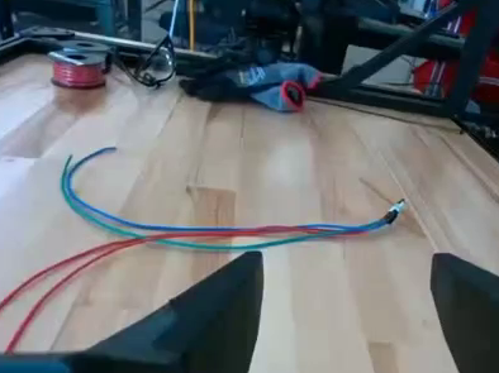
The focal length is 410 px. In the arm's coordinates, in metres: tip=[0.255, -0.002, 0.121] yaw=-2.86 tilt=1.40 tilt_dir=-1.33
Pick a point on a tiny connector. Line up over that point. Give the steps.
Tiny connector: pixel (394, 213)
Where the gripper would land: below the picture
Offset right in the picture ≈ 0.100 m
Offset up in the picture ≈ 0.265 m
Picture right, in the arm's axes = (cos(yaw), sin(yaw)) = (cos(-2.86), sin(-2.86)) = (-0.961, -0.278)
Picture up, in the arm's axes = (-sin(yaw), cos(yaw)) = (0.278, -0.961)
Move = offset right * picture right + offset up * picture up = 0.100 * (-0.961, -0.278) + 0.265 * (0.278, -0.961) = (-0.022, -0.282) m
New position = tip + move = (0.255, -0.002) + (-0.022, -0.282) = (0.233, -0.284) m
Length of the move = sqrt((-0.022)^2 + (-0.282)^2) = 0.283 m
Lined up before the move (within 0.02 m)? 0.283 >= 0.02, so no
